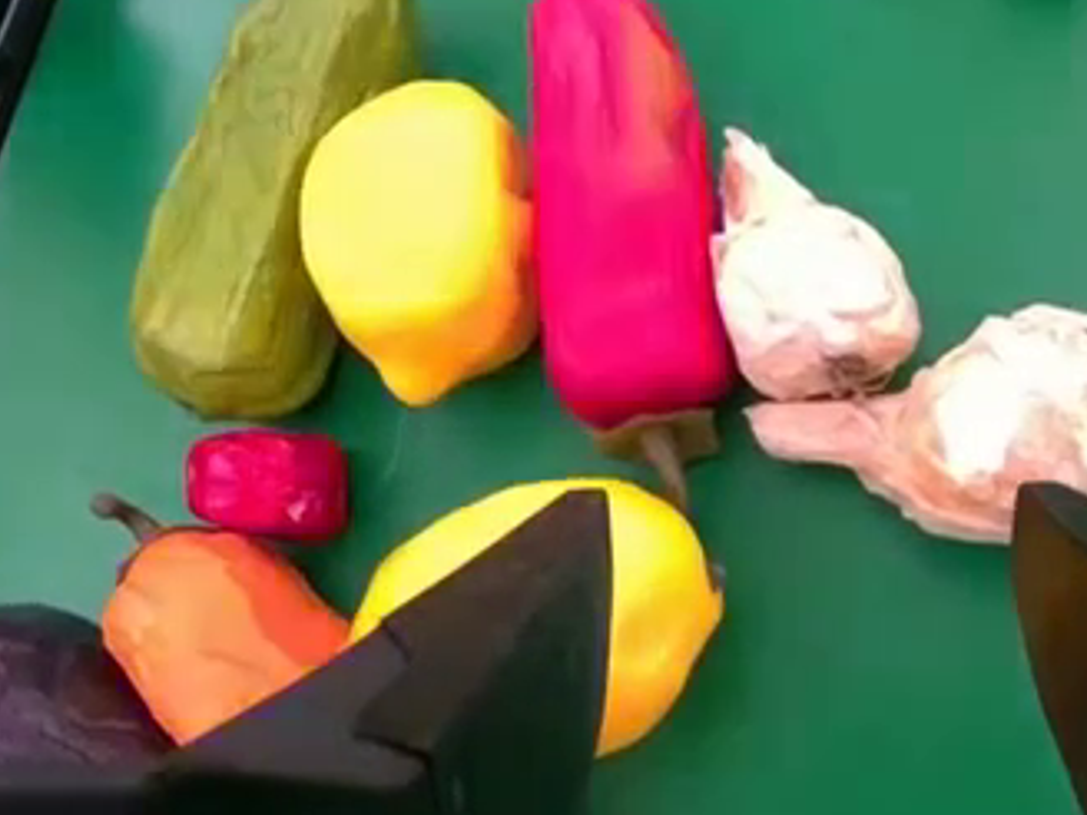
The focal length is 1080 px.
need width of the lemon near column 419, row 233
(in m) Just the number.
0.045
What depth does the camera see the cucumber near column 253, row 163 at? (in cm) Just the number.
23.3
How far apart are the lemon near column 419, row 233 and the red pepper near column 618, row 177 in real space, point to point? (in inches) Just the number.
1.6
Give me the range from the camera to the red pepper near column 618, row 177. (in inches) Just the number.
8.4
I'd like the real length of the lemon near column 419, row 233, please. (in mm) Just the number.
67
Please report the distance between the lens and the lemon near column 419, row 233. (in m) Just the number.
0.210
